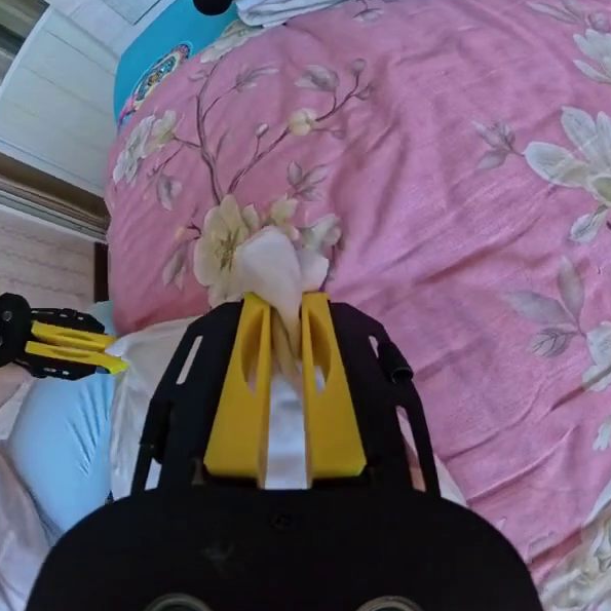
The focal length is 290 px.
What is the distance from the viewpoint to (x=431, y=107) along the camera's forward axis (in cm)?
14.7

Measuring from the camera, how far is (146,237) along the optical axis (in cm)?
24.9

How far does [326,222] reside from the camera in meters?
0.166

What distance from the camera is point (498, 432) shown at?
12.0 centimetres

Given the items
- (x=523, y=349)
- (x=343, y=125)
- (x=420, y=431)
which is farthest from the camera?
(x=343, y=125)

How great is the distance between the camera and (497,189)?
131 millimetres

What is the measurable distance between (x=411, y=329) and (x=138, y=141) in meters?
0.375

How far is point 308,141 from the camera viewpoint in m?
0.179

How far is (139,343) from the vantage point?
212 mm

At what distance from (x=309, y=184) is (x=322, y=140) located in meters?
0.036

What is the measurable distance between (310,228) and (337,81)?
0.125 metres

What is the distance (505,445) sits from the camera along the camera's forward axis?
0.117 m

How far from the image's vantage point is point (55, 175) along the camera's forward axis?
0.810m

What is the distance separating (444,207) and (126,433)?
306mm

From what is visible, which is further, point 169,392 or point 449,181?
point 449,181

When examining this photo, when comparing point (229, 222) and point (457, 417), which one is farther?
point (229, 222)

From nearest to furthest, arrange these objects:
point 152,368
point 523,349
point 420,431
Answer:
point 420,431
point 523,349
point 152,368

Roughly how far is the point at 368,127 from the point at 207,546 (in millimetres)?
209

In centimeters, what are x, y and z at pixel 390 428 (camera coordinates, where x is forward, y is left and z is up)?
(6.8, -2.2, -3.1)

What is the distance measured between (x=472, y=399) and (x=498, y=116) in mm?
164

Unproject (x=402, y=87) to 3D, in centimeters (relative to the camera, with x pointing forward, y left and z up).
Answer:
(15.6, -6.8, 14.6)

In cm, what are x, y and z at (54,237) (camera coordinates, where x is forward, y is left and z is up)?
(98.8, 115.1, 30.2)

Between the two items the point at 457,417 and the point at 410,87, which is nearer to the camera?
the point at 457,417
